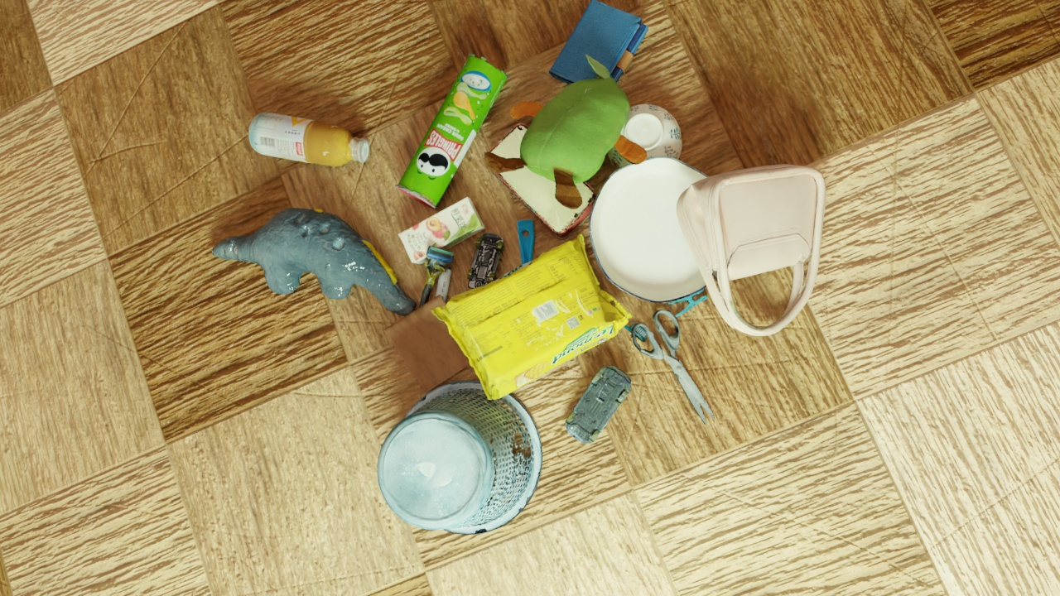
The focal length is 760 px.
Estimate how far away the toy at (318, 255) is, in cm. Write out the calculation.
Opposite edges: (212, 253), (398, 285)
Real size ≈ 29.3 cm
Apparent size = sqrt((398 - 212)^2 + (285 - 253)^2) = 189 px
Distance from the camera = focal length * real size / apparent size = 760 * 29.3 / 189 = 117.8 cm
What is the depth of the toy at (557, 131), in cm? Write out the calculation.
Opposite edges: (495, 173), (618, 84)
Real size ≈ 21.3 cm
Apparent size = sqrt((618 - 495)^2 + (173 - 84)^2) = 152 px
Distance from the camera = focal length * real size / apparent size = 760 * 21.3 / 152 = 106.5 cm
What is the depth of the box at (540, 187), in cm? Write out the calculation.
Opposite edges: (500, 142), (582, 222)
Real size ≈ 17.1 cm
Apparent size = sqrt((582 - 500)^2 + (222 - 142)^2) = 115 px
Distance from the camera = focal length * real size / apparent size = 760 * 17.1 / 115 = 113.0 cm
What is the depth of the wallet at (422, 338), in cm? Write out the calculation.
Opposite edges: (411, 312), (452, 377)
Real size ≈ 11.4 cm
Apparent size = sqrt((452 - 411)^2 + (377 - 312)^2) = 77 px
Distance from the camera = focal length * real size / apparent size = 760 * 11.4 / 77 = 112.5 cm
